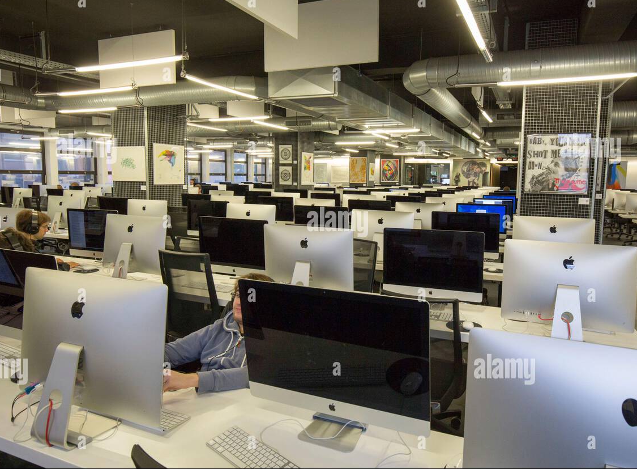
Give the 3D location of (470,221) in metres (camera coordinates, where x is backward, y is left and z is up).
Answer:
(-4.92, -1.62, 0.14)

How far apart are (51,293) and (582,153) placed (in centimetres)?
776

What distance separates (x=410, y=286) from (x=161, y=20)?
6604 millimetres

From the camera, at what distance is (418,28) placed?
303 inches

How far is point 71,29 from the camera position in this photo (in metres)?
8.51

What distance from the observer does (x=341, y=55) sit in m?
5.78

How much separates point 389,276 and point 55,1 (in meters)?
6.90

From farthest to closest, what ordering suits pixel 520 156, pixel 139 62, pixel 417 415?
pixel 520 156, pixel 139 62, pixel 417 415

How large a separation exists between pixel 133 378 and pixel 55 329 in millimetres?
396

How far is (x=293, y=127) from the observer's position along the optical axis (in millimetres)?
14881

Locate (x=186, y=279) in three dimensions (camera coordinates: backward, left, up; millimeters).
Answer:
(-3426, 955, -329)

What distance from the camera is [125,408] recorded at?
1696 mm

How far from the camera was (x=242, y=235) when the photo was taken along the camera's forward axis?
13.1 feet

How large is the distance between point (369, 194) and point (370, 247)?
22.1 ft

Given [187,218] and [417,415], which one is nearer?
[417,415]

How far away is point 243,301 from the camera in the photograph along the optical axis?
6.05ft

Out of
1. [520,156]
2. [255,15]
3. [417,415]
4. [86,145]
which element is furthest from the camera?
[86,145]

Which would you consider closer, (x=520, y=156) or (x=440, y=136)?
(x=520, y=156)

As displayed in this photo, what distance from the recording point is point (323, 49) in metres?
5.90

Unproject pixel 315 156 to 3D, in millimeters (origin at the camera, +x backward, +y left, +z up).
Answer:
(-27212, 141, 4521)

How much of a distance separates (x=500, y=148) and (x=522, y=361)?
25.0 m

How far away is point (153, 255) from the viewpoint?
4.07 meters

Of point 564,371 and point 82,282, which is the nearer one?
point 564,371
